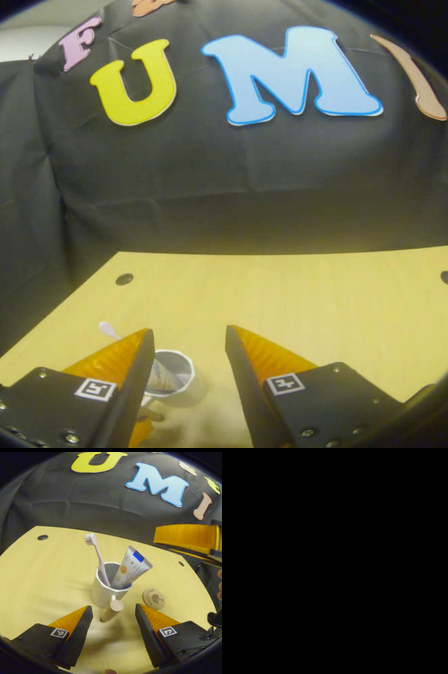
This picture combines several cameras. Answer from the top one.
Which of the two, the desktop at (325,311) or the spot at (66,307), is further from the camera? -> Farther: the spot at (66,307)
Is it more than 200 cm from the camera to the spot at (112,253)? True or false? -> False
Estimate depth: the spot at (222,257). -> Depth: 57.3 cm.
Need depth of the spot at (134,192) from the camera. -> Looks like 64.4 cm.
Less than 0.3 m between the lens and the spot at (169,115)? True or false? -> False
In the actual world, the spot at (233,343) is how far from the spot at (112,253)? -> The distance is about 83.3 cm.
